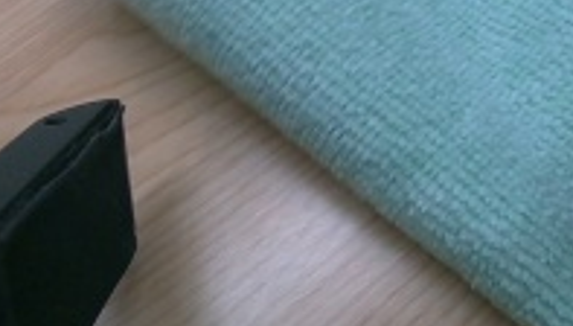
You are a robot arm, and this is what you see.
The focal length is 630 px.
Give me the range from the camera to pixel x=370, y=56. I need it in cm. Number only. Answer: 10
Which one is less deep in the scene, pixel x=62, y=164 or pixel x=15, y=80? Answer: pixel x=62, y=164
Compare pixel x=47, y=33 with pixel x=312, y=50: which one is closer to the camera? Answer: pixel x=312, y=50
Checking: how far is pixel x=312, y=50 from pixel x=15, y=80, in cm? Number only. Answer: 6
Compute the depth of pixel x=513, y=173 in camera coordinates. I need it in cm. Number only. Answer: 9
